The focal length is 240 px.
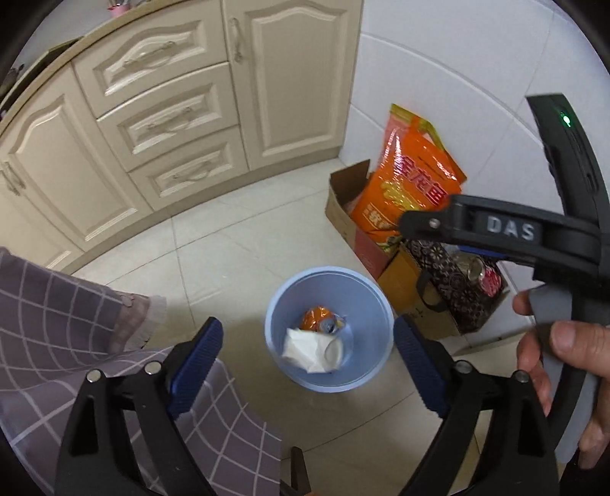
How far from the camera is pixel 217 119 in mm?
590

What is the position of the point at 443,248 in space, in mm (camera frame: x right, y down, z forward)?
(294, -13, 443)

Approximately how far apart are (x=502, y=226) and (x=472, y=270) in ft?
1.477

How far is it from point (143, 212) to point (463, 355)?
4.164 feet

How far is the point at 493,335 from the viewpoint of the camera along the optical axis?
20.81 inches

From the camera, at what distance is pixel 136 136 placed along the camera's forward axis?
481mm

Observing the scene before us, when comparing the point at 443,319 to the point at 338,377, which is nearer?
the point at 443,319

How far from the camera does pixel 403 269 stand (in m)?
0.549

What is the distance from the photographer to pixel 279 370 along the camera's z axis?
0.620m

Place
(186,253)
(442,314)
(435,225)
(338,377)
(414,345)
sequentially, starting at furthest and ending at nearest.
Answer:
(186,253), (338,377), (442,314), (435,225), (414,345)

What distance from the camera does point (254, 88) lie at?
1.821ft

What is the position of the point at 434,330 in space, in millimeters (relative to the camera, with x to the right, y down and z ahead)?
(332, 196, 527)

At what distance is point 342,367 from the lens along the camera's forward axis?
1.909 feet

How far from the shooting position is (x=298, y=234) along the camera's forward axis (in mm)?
821

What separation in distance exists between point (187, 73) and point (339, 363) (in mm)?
884

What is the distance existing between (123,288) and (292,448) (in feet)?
2.661

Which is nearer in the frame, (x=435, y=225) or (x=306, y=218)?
(x=435, y=225)
